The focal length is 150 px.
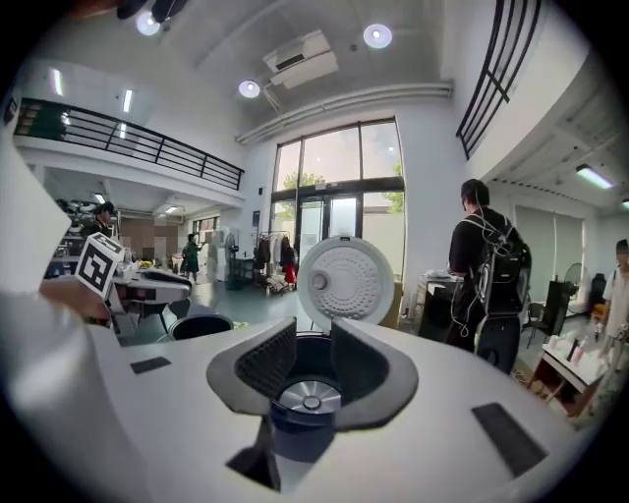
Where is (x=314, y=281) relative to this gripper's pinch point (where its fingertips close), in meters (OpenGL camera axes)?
(0.003, -0.049, -0.315)

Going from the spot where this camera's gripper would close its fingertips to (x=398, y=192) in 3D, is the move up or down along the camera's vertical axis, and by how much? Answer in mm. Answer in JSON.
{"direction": "up", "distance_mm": 1153}

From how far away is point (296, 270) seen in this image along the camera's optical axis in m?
3.604

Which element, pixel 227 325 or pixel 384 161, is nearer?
pixel 227 325

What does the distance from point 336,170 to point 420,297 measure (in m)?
3.116

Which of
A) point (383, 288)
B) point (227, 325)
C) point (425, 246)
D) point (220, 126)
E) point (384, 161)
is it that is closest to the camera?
point (383, 288)

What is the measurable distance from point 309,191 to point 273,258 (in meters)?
1.848

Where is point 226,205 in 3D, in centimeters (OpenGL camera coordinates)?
(-280.7, 127.1, -421.9)

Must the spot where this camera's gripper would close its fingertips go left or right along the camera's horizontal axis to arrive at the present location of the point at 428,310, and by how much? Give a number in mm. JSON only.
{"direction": "right", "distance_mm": 1390}

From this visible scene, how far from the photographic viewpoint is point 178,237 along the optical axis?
16.813 feet

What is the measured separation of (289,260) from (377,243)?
193.4cm

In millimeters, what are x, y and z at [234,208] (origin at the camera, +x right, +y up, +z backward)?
(-2654, 1222, -4458)

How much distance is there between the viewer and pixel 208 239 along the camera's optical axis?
4270mm

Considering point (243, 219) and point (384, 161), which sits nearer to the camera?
point (384, 161)

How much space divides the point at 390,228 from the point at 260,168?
3911 mm

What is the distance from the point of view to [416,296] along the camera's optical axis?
2.078 meters

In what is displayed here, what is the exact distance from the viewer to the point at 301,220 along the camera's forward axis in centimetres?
370.0

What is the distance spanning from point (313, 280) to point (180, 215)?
7.731 meters

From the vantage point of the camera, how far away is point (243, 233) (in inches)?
165.21

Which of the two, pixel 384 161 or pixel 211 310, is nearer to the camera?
pixel 211 310

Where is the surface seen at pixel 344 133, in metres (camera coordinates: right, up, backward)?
(0.742, 2.896, -3.249)

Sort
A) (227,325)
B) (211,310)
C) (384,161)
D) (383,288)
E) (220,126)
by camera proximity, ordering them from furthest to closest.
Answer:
(220,126) > (384,161) > (211,310) > (227,325) > (383,288)

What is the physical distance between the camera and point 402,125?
2.416m

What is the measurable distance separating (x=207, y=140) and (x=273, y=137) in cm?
194.5

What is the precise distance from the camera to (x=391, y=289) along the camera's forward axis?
12.89 inches

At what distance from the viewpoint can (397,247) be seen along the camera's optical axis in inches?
107.56

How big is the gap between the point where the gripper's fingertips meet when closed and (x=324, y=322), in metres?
0.320
